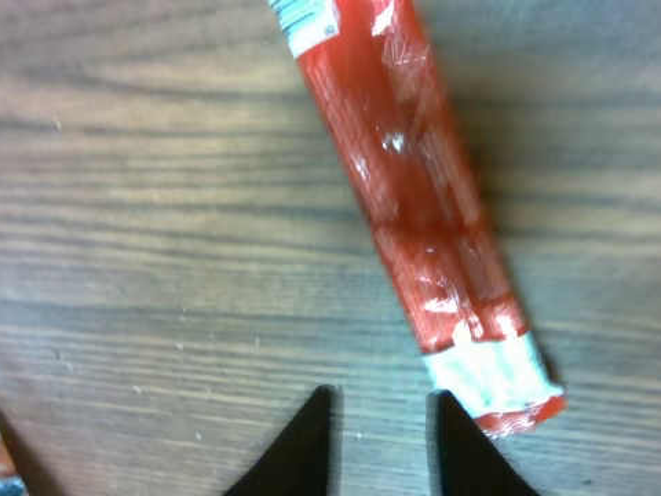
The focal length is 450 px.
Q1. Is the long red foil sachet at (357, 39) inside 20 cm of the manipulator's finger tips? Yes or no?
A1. yes

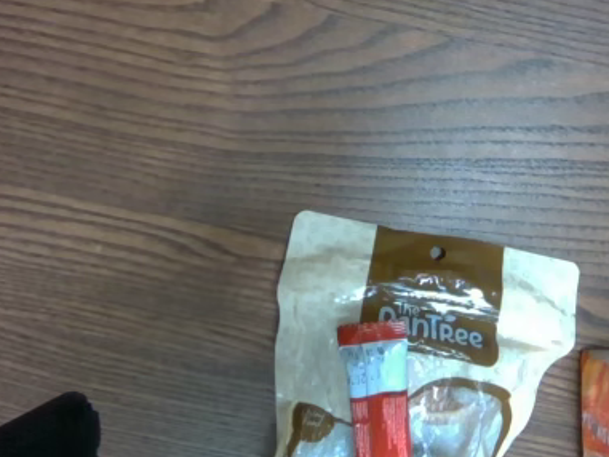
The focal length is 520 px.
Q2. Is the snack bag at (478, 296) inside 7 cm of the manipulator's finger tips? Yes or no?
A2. no

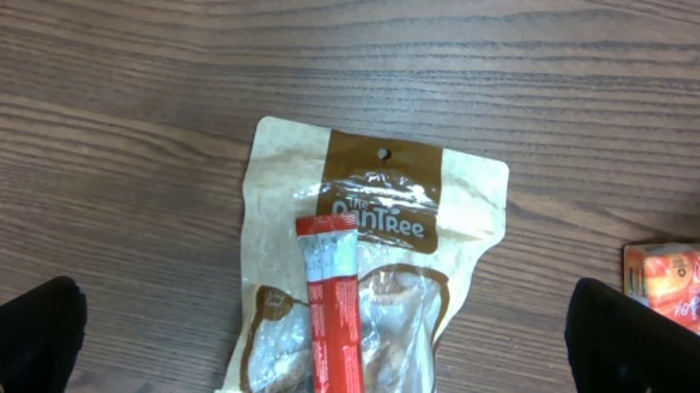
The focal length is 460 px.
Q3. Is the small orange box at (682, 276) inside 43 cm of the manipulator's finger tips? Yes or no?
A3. yes

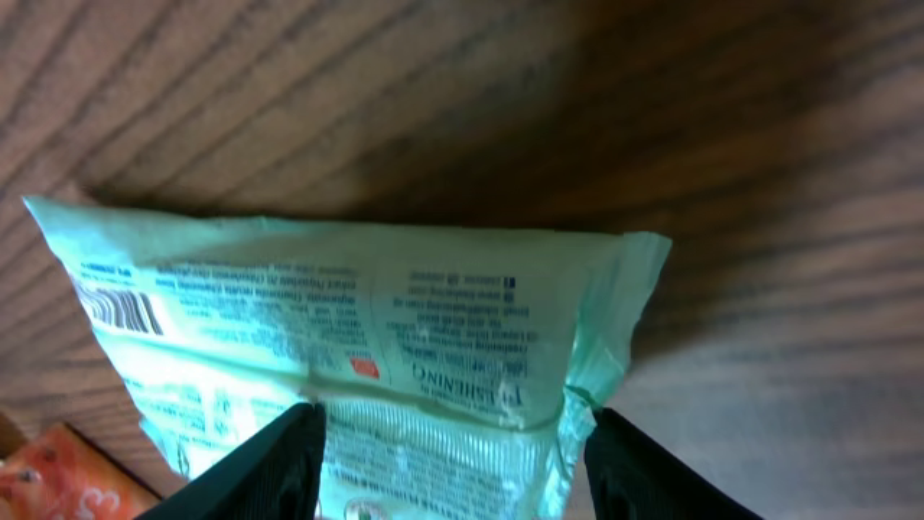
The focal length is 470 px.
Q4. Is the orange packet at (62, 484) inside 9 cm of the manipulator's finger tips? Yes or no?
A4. no

